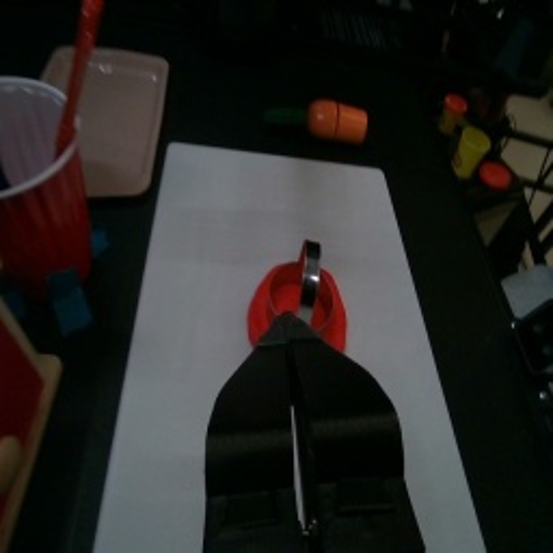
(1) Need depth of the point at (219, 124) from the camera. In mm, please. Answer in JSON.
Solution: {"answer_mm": 445}
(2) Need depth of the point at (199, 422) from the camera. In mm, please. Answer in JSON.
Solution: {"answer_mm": 265}
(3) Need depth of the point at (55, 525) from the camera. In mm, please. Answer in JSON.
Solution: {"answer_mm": 217}
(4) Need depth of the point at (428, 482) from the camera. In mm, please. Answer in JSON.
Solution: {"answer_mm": 265}
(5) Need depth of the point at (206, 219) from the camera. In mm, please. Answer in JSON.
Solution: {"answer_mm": 366}
